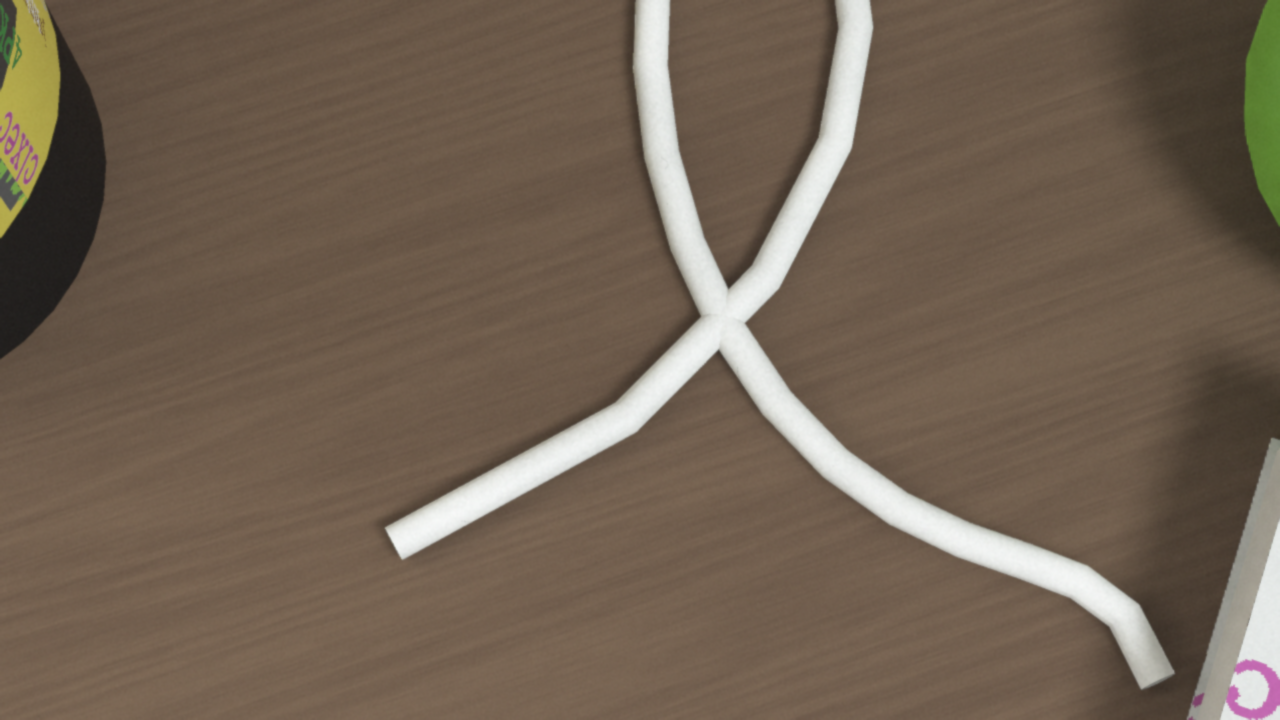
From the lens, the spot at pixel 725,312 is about 46 centimeters away.
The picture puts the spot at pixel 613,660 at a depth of 44 centimeters.
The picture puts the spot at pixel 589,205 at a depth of 47 centimeters.
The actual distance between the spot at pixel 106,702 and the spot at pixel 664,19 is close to 16 centimeters.
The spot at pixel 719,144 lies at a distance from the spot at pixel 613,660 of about 10 centimeters.
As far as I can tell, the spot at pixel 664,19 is 47 centimeters from the camera.
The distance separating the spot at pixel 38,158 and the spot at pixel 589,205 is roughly 10 centimeters.
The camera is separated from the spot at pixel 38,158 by 42 centimeters.
